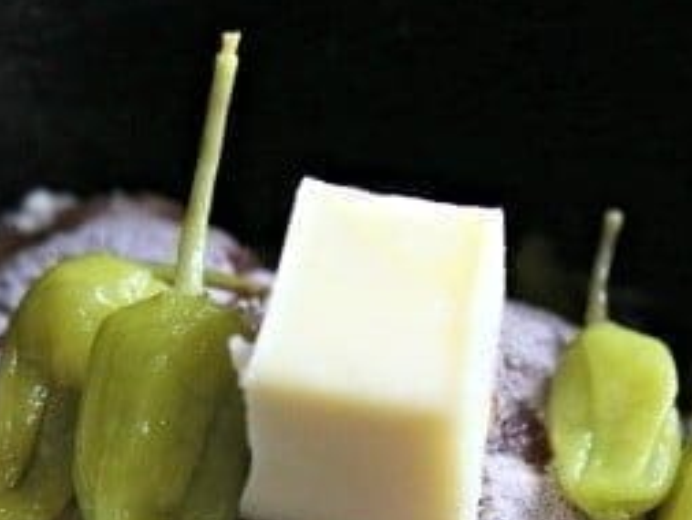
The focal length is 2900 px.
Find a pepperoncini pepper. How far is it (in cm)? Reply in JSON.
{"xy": [168, 406], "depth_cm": 40.3}
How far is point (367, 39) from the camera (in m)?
0.478
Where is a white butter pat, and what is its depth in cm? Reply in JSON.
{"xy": [376, 370], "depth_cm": 38.0}
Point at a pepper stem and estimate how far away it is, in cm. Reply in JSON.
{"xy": [206, 173], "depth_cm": 41.7}
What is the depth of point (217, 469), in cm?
40.8
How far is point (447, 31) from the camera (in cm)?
47.4
